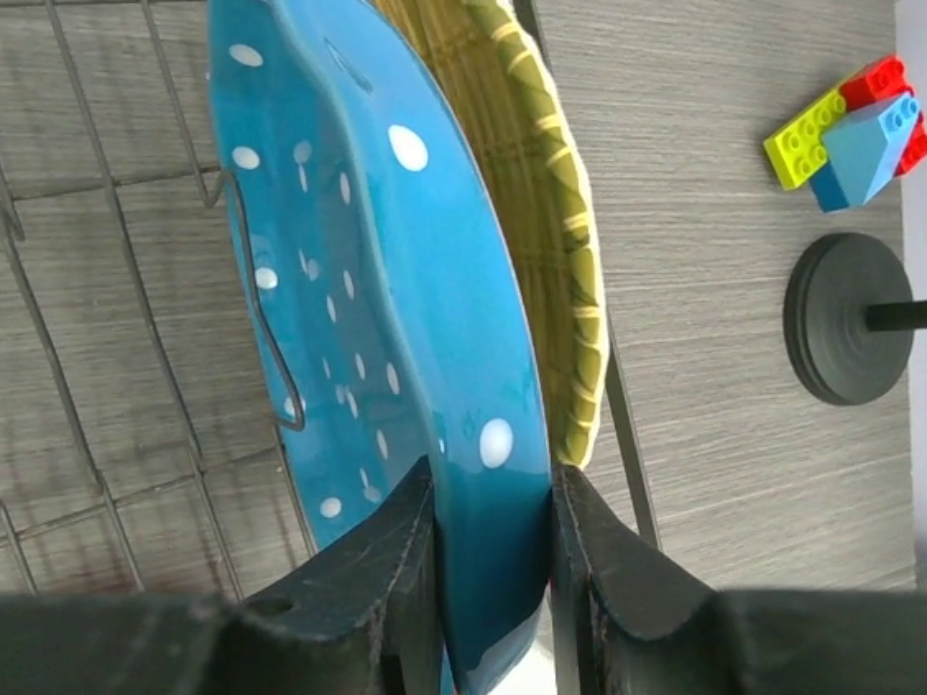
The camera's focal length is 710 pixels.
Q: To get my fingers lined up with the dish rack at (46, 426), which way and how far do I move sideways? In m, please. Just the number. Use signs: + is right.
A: -0.168
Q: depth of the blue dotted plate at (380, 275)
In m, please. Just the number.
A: 0.110
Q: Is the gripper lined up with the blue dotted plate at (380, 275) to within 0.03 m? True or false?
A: False.
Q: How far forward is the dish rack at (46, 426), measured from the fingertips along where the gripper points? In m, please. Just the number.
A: 0.073
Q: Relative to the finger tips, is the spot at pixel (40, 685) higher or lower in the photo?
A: Lower.
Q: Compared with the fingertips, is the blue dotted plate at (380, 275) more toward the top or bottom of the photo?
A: Top.
